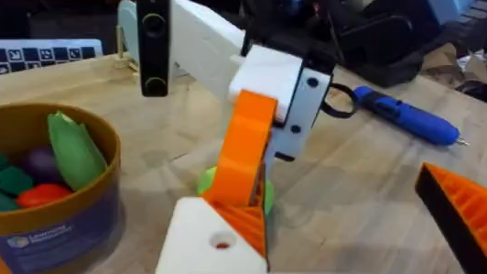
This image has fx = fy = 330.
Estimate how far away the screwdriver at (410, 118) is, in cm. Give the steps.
Actual size ≈ 4.4 cm
Edges: (405, 129), (416, 107)
Size in pixels = sqrt((416 - 405)^2 + (129 - 107)^2) = 25 px
Distance = focal length * actual size / size in pixels = 330 * 4.4 / 25 = 58.1 cm
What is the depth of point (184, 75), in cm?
62.8
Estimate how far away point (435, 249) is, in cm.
39.6
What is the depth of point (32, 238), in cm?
22.4
